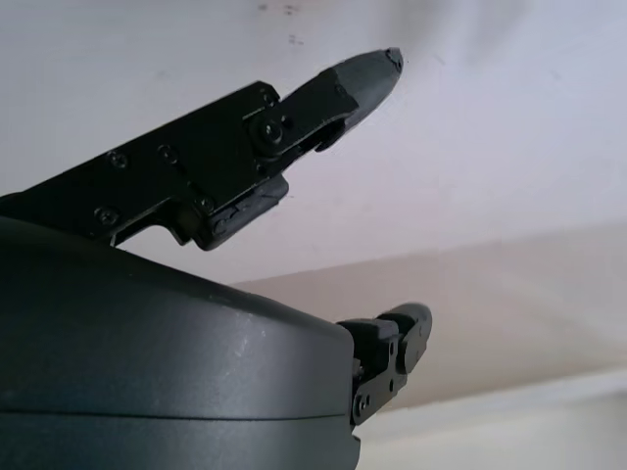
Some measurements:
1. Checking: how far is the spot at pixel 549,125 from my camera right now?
About 42.3 centimeters
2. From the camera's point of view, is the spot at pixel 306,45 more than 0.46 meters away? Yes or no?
No
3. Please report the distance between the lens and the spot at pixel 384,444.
About 67.6 centimeters
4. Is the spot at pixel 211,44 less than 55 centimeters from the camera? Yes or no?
Yes
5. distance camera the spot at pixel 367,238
About 59.5 centimeters
